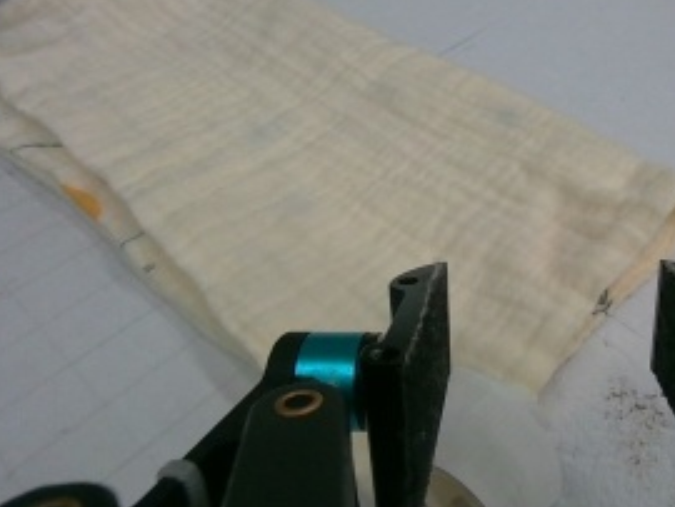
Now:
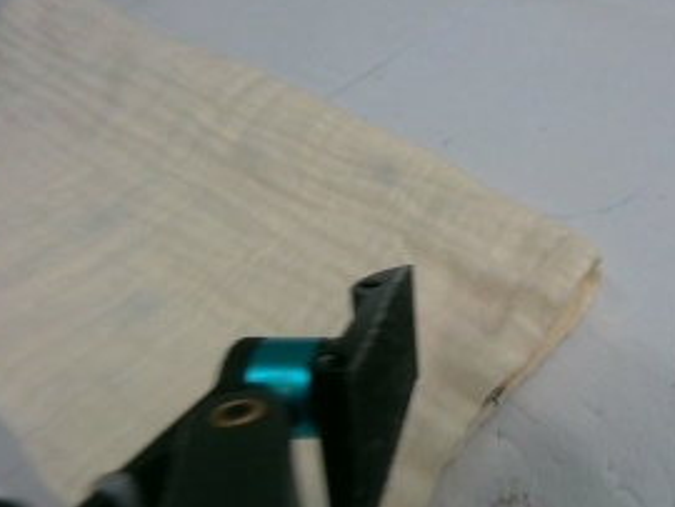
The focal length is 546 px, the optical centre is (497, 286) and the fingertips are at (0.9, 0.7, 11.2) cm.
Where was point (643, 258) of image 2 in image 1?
out of view
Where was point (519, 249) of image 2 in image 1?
[625, 185]
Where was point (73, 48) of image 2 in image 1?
out of view
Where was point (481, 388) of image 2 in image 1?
[596, 285]
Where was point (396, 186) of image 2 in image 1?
[516, 126]
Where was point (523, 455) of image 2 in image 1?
[630, 361]
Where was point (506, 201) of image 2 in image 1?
[614, 146]
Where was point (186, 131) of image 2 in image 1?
[330, 66]
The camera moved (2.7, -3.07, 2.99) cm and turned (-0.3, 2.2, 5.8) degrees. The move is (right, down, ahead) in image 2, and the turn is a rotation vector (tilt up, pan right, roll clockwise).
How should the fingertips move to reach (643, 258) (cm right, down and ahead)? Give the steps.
Match in image 1: out of view, so can't triangulate
Depth: about 18.4 cm
Right of the camera = (x - centre x) * depth / focal length = (643 - 497) * 18.4 / 546 = 4.9 cm
Down from the camera = (y - centre y) * depth / focal length = (258 - 286) * 18.4 / 546 = -0.9 cm
From the fingertips = (right, down, depth) - fingertips = (4.9, -0.9, 18.4) - (0.9, 0.7, 11.2) = (4.0, -1.6, 7.2) cm
If I closed now, would that point be between the fingertips? no
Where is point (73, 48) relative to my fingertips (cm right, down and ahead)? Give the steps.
Match in image 1: out of view, so can't triangulate
Depth: about 24.0 cm
Right of the camera: about -18.8 cm
Down from the camera: about -10.6 cm
From the fingertips = (right, down, depth) - fingertips = (-18.8, -10.6, 24.0) - (0.9, 0.7, 11.2) = (-19.7, -11.3, 12.8) cm
If I closed now, would that point be between the fingertips? no
